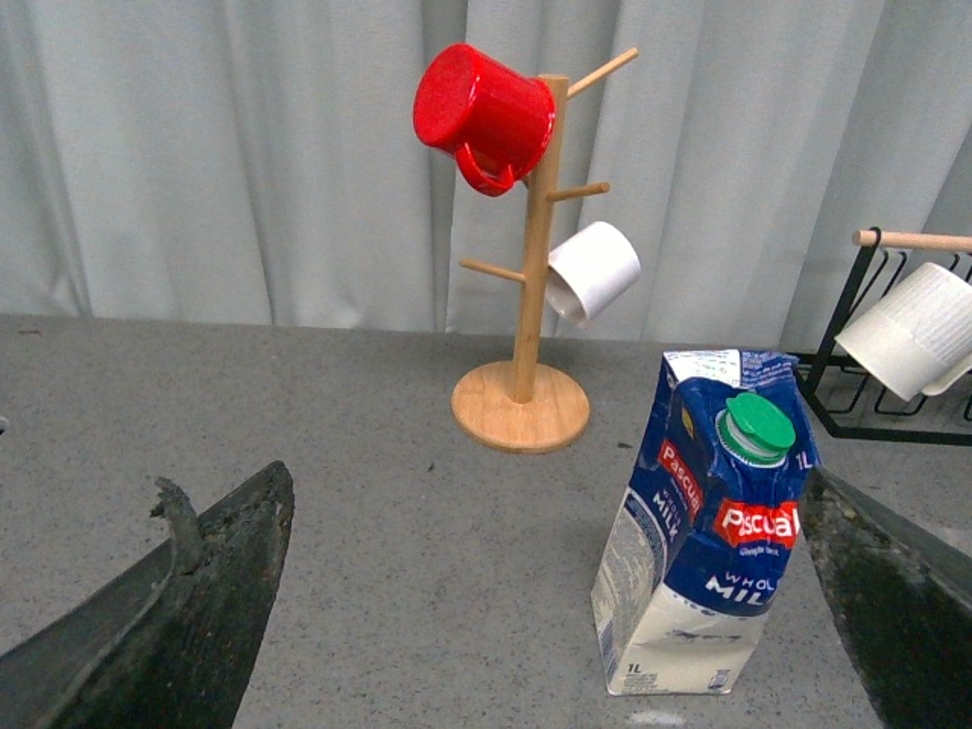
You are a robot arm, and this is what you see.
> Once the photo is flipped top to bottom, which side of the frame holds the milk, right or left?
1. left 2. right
2
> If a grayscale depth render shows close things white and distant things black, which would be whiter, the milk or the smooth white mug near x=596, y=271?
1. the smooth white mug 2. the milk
2
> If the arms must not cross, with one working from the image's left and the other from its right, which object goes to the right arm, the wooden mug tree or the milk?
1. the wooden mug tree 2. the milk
2
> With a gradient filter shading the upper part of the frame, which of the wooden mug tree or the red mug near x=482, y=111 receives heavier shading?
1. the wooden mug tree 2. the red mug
2
